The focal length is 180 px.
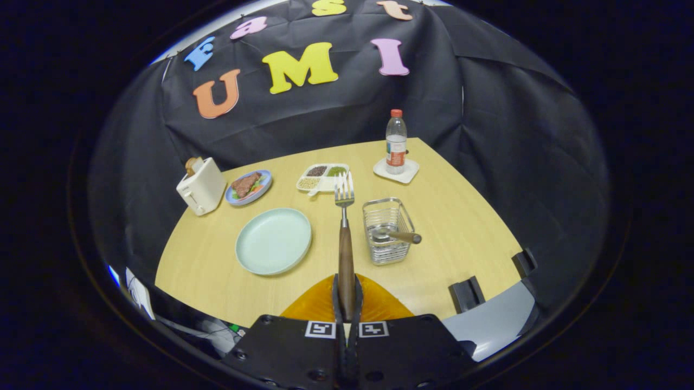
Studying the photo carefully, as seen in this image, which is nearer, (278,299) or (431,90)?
(278,299)

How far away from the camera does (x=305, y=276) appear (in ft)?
1.02

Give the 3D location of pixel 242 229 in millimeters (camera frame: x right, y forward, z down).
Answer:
(-294, 394, 94)

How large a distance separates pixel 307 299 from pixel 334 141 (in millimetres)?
947

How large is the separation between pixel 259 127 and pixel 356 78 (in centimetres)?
59.5

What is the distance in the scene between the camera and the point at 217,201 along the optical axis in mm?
531

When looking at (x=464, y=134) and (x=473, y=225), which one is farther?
(x=464, y=134)

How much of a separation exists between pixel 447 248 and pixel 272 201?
51.5 cm

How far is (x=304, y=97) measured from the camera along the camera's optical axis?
72.9 cm

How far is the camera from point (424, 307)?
220mm

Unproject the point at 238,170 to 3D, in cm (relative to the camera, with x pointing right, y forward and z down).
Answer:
(-61.0, 78.5, -18.0)

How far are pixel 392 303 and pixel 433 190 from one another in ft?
1.48

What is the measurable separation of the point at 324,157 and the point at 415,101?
62.8 centimetres

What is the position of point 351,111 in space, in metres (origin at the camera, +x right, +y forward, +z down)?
(-0.005, 0.814, -0.534)

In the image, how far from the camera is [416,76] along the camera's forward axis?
65.5cm

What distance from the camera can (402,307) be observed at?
8.0 cm

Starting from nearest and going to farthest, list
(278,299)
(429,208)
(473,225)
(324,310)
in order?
1. (324,310)
2. (278,299)
3. (473,225)
4. (429,208)

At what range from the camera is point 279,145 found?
0.89 metres

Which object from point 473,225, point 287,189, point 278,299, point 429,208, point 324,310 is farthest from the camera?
point 287,189

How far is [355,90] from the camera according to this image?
0.73m

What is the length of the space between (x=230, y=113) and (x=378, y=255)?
1051 mm

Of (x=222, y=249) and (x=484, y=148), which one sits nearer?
(x=222, y=249)

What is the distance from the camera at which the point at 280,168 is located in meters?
0.72
